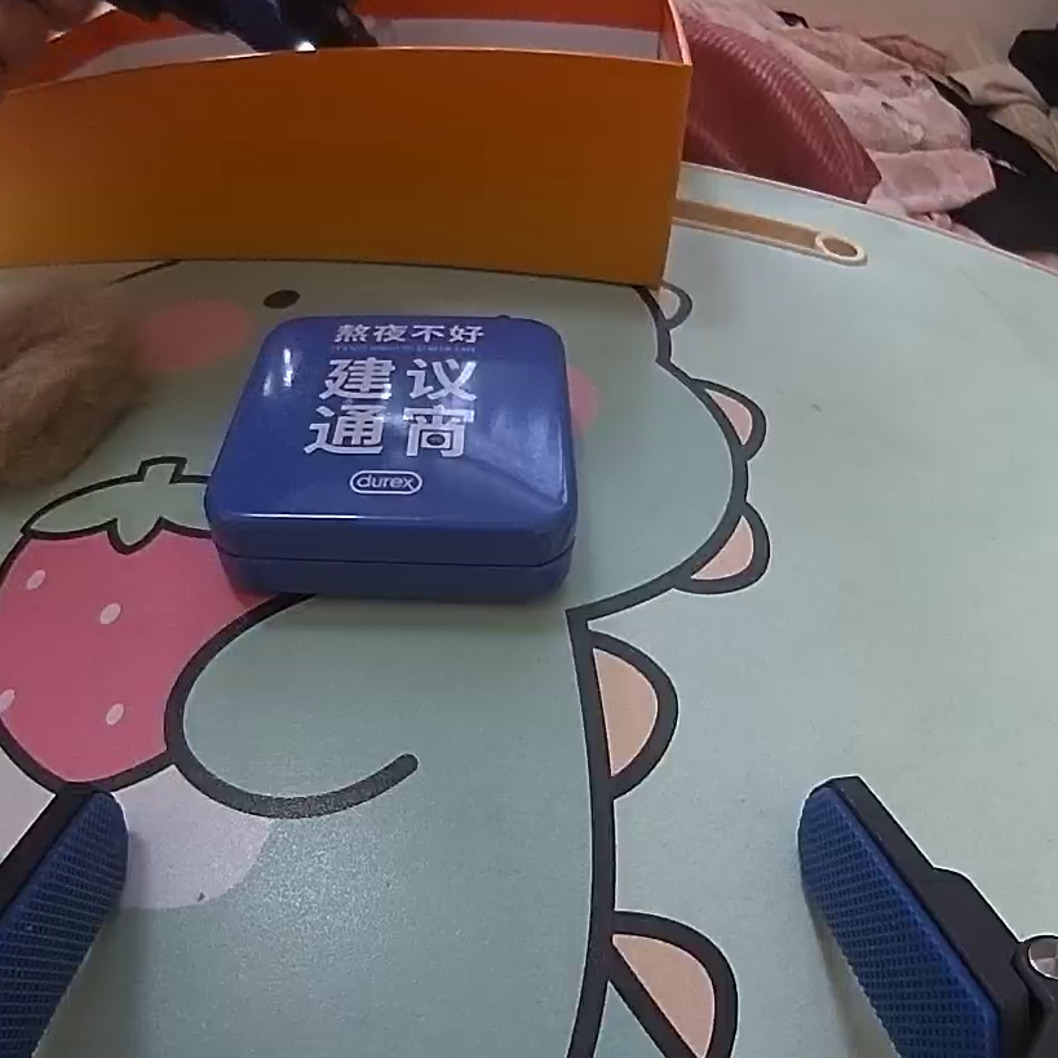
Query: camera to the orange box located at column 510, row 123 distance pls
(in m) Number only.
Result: 0.177
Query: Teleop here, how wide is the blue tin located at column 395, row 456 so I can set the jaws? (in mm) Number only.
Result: 64
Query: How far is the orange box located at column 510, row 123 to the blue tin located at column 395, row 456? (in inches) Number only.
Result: 4.0
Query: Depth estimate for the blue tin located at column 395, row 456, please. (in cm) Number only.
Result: 13.8
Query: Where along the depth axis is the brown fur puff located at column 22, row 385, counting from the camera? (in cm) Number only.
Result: 15.3
